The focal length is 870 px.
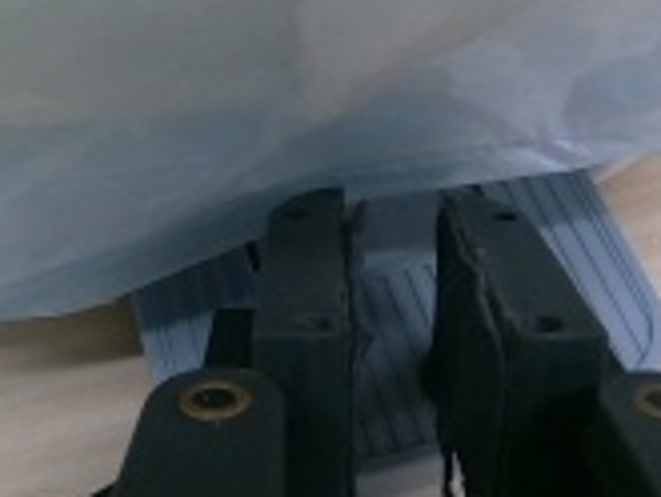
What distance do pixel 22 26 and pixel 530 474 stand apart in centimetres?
5.8

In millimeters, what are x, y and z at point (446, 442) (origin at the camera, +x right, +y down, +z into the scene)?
(13, 22, 98)

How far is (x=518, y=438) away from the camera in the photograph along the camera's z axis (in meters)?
0.078

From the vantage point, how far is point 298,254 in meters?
0.088

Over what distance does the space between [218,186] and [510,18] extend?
0.037 m

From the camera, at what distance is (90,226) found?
9.2 centimetres

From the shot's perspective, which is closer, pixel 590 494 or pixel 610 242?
pixel 590 494

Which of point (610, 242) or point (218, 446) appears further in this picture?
point (610, 242)

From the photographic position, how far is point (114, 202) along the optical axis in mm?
91

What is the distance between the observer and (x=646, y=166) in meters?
0.151

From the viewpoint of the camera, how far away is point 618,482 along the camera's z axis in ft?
0.220

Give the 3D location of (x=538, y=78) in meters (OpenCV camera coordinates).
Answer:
(0.023, -0.019, 0.097)

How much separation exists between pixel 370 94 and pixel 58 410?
2.53 inches

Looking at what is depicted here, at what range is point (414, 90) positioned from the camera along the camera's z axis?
0.316 feet

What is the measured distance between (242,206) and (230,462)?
0.040 metres

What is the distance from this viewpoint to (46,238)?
9.2cm

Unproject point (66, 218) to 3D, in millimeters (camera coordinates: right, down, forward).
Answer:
(-28, -3, 90)

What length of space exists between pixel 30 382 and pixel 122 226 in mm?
44

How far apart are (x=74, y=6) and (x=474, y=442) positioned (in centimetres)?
5.4

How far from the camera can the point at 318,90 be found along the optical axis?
0.279 ft
